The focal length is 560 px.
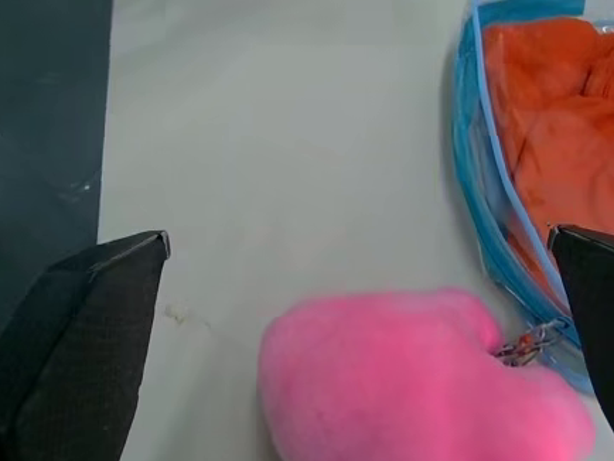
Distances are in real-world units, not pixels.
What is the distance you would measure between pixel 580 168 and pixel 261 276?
150 mm

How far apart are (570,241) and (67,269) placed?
0.08 meters

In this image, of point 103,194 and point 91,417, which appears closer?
point 91,417

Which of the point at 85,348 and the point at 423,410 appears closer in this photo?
the point at 85,348

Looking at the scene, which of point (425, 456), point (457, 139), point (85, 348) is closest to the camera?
point (85, 348)

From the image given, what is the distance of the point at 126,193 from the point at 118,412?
0.23 m

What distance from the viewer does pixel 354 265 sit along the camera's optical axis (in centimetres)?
24.4

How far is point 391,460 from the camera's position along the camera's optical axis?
0.13 metres

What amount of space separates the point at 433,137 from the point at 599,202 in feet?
0.29

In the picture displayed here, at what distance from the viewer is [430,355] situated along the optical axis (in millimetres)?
145

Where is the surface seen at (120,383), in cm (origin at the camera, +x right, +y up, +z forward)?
(-2.6, -2.2, 8.2)

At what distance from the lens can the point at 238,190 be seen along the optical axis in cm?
28.7

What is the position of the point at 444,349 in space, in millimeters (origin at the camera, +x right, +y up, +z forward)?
(36, -31, 147)

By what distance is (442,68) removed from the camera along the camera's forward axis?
0.32m

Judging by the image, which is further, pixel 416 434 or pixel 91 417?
pixel 416 434

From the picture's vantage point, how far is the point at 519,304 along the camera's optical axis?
0.21 m

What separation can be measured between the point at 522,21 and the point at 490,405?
242mm

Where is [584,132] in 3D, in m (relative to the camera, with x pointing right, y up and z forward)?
(0.130, 0.046, 0.253)

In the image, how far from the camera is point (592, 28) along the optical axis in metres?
0.29

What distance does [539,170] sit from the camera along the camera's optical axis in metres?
0.24

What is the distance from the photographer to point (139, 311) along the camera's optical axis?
0.09 m

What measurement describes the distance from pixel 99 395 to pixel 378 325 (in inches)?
3.58

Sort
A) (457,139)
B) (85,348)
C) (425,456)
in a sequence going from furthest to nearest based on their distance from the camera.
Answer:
(457,139) → (425,456) → (85,348)
